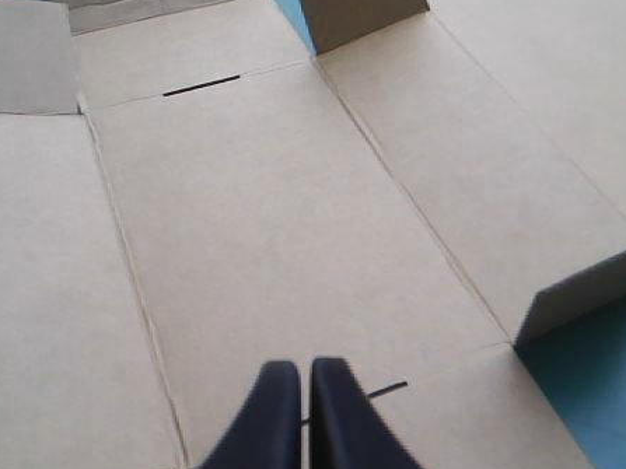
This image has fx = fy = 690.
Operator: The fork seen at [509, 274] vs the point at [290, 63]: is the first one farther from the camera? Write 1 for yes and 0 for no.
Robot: No fork visible.
